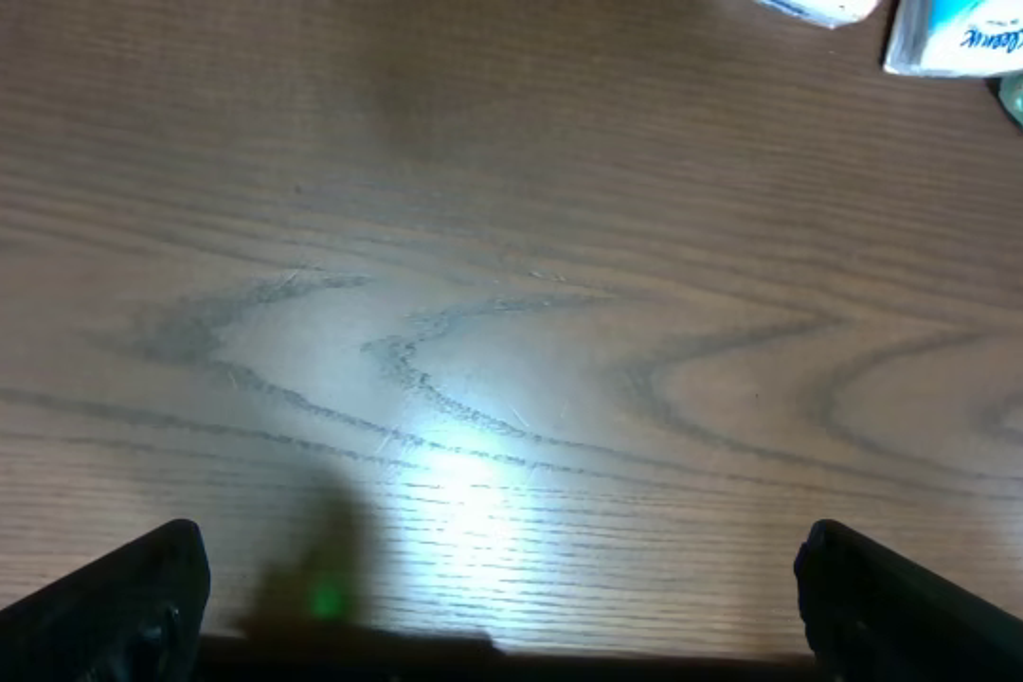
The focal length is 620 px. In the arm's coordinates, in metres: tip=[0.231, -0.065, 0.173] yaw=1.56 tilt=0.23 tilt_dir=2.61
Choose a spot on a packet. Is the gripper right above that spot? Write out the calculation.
Packet: at (957, 38)
Spot straight below the gripper: (446, 310)
Gap right in the picture: about 0.193 m
Gap up in the picture: about 0.111 m
Picture right, in the arm's axes = (cos(yaw), sin(yaw)) = (cos(1.56), sin(1.56)) = (0.011, 1.000)
Picture up, in the arm's axes = (-sin(yaw), cos(yaw)) = (-1.000, 0.011)
Move = gap right * picture right + gap up * picture up = 0.193 * (0.011, 1.000) + 0.111 * (-1.000, 0.011) = (-0.109, 0.194) m
Target = tip + move = (0.231, -0.065) + (-0.109, 0.194) = (0.122, 0.129) m
Length of the move = sqrt((-0.109)^2 + 0.194^2) = 0.223 m
Lined up (within 0.02 m)? 0.223 >= 0.02, so no
